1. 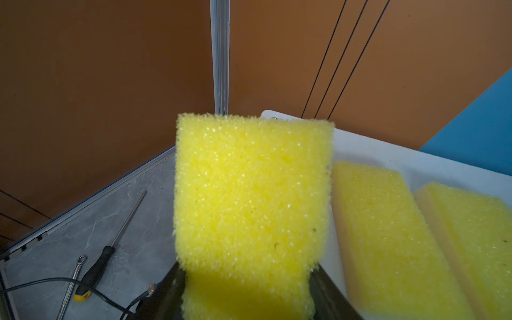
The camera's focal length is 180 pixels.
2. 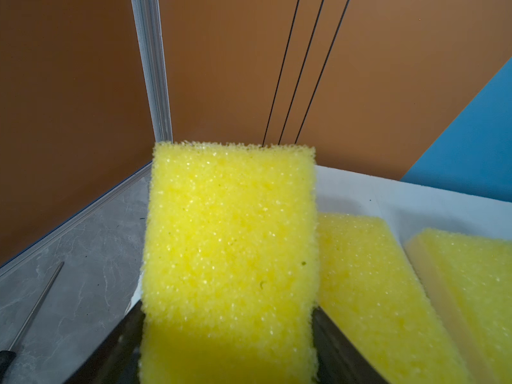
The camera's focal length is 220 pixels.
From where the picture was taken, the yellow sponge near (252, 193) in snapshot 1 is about 69mm away.
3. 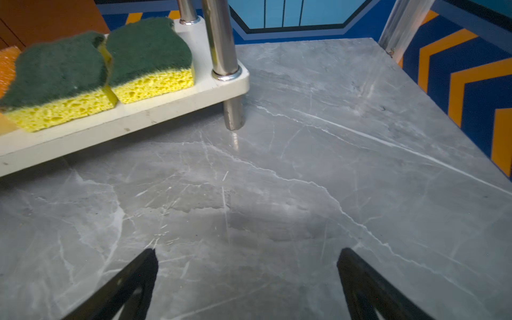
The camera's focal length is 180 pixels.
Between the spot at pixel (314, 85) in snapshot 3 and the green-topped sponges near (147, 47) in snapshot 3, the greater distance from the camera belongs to the spot at pixel (314, 85) in snapshot 3.
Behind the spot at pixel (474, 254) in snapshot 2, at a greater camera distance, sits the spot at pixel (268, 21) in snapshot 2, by 222mm.
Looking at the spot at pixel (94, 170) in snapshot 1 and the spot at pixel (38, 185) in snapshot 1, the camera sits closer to the spot at pixel (38, 185) in snapshot 1.
